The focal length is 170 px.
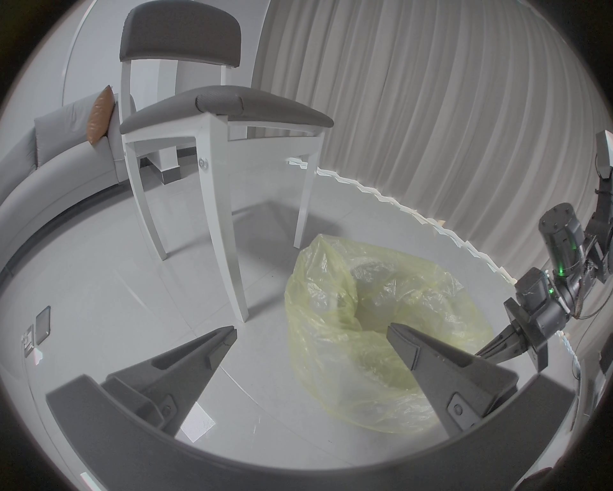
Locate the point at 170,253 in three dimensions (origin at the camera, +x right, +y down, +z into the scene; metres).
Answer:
(-0.487, 0.027, 0.486)

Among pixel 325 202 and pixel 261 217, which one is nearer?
pixel 261 217

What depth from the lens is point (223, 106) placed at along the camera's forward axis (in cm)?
11.4

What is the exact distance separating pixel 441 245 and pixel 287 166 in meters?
1.469

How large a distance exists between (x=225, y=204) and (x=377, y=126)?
1459 mm

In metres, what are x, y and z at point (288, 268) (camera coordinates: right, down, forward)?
(-0.064, 0.075, 0.554)

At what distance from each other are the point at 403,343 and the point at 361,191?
143.6 cm

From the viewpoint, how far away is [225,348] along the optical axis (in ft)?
0.260

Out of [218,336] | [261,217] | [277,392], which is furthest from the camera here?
[261,217]

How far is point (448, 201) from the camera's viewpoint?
1020 millimetres

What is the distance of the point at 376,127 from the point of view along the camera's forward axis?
1110 millimetres

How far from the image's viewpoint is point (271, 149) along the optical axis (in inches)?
9.11

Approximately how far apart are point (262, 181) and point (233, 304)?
0.979 meters

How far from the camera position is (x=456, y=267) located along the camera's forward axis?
770mm

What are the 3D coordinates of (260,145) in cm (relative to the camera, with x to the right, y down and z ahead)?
(-6.5, -14.0, 20.4)

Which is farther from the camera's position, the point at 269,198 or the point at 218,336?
the point at 269,198

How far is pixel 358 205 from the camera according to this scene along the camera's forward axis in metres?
1.078

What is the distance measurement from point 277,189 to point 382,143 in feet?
3.025

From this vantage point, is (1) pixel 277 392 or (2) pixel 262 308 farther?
(2) pixel 262 308

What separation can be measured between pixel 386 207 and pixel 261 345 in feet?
3.989

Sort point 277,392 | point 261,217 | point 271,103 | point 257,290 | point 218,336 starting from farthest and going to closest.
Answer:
1. point 261,217
2. point 257,290
3. point 277,392
4. point 271,103
5. point 218,336

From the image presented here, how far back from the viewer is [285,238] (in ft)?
2.187

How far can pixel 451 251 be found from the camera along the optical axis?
0.903 m
